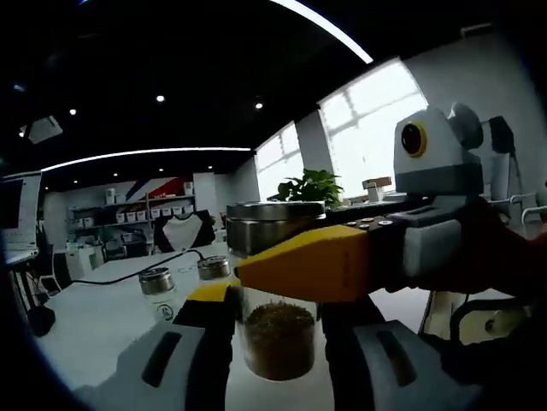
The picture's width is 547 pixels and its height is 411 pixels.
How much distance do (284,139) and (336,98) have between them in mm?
1478

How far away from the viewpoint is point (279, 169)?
3.83 m

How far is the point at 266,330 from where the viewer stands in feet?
0.26

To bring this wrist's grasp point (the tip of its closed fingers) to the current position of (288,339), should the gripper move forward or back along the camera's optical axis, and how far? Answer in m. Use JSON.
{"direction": "back", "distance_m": 0.046}

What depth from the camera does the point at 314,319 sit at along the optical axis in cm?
8.5

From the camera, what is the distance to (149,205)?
398.2 cm

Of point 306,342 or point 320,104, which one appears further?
point 320,104

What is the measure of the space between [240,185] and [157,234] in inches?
167.92

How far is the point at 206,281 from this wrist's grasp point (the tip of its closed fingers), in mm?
122

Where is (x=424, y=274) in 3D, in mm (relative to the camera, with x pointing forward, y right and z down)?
(44, 51, 24)

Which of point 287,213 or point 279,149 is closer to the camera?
point 287,213

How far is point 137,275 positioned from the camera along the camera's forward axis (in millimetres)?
398

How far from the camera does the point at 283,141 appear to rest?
3.64 m

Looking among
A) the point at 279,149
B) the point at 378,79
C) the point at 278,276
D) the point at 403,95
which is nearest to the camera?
the point at 278,276

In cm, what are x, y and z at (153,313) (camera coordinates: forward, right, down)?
(14.1, -14.6, 12.5)

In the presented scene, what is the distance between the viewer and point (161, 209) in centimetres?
412.1

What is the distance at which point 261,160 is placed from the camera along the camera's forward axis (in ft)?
14.38

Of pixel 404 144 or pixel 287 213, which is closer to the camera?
pixel 287 213

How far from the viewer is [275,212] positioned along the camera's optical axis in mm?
78

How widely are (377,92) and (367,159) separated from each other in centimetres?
102.3

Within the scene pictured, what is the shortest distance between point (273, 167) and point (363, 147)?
2180 mm

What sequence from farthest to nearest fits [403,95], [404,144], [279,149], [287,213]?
[279,149] → [403,95] → [404,144] → [287,213]

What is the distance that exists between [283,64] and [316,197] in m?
2.24

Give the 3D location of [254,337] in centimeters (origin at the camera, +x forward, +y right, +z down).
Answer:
(8.2, -1.4, 7.6)

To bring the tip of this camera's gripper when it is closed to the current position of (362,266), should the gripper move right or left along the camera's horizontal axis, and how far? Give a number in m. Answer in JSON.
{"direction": "right", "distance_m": 0.030}

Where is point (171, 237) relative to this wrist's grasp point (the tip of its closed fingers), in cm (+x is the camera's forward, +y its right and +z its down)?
(95.6, -75.2, 17.5)

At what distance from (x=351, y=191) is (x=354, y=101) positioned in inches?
54.45
